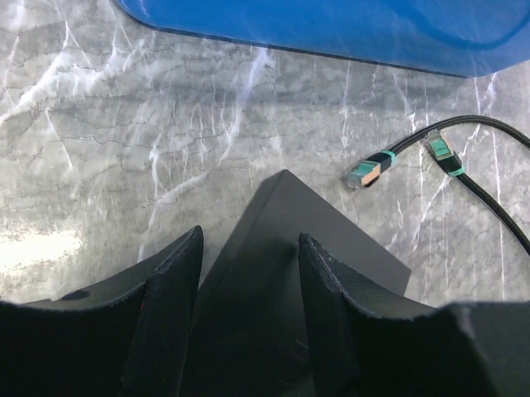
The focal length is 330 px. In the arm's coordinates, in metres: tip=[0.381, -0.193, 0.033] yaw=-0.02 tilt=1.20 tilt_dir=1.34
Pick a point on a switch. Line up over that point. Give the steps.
Switch: pixel (281, 224)
Where the gripper would land: (250, 239)
Error right in the picture ~ 0.014 m
Error up in the picture ~ 0.007 m
Picture right, in the arm's axes = (cos(yaw), sin(yaw)) = (cos(-0.02), sin(-0.02)) = (1.000, -0.020)
Picture up, in the arm's axes = (-sin(yaw), cos(yaw)) = (0.020, 1.000)
Move = error right * picture right + error up * picture up = 0.014 * (1.000, -0.020) + 0.007 * (0.020, 1.000) = (0.014, 0.007) m
Target = tip + move = (0.381, -0.193) + (0.014, 0.007) = (0.395, -0.186) m
Distance to move = sqrt(0.014**2 + 0.007**2) = 0.016 m
Lined up before the move (within 0.02 m)? 0.016 < 0.02, so yes
